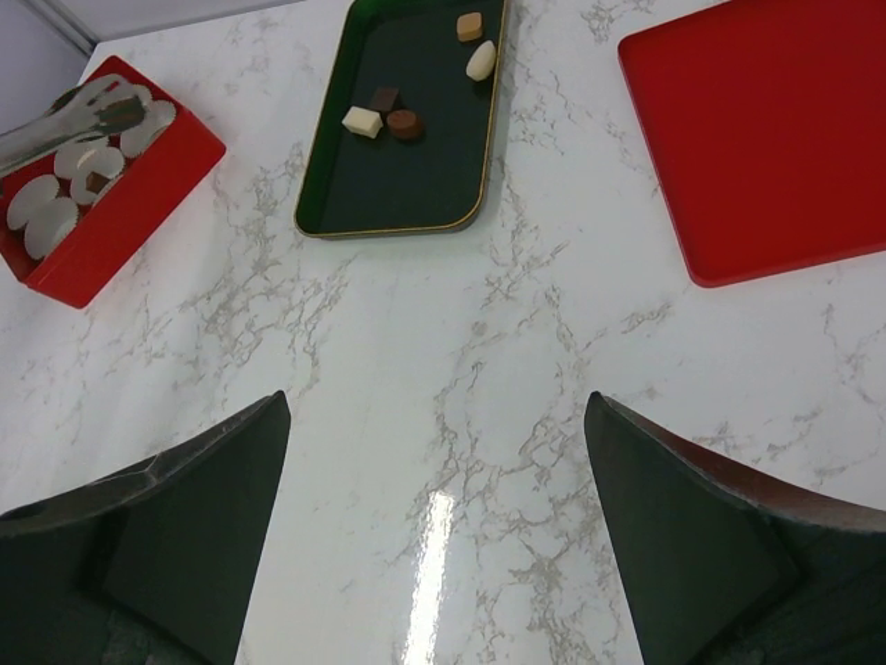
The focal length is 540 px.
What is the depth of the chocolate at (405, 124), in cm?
51.0
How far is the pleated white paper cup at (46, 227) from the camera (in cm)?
64.3
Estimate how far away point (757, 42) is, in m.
0.432
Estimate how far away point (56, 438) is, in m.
0.534
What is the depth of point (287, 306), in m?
0.495
